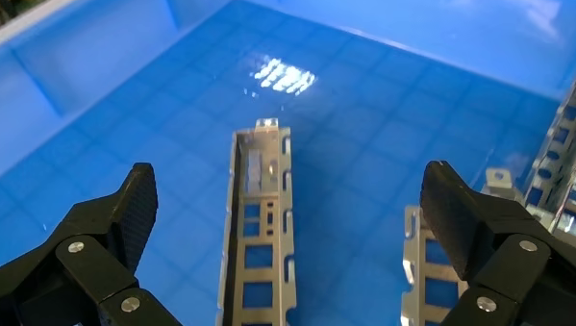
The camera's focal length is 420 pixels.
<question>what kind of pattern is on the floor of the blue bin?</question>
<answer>It has a grid of faint crossing lines that divide it into squares.</answer>
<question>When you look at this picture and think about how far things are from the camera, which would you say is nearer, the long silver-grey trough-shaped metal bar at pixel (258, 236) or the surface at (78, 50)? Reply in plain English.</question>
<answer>Going with the long silver-grey trough-shaped metal bar at pixel (258, 236).</answer>
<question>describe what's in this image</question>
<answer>A wrist or gripper camera view into a blue plastic bin holding several slotted metal pieces, with two black gripper fingers at the bottom left and right.</answer>
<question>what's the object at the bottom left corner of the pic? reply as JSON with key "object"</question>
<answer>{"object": "black gripper finger"}</answer>
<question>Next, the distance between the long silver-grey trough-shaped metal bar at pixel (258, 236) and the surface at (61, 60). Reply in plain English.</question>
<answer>Just about 7.6 inches.</answer>
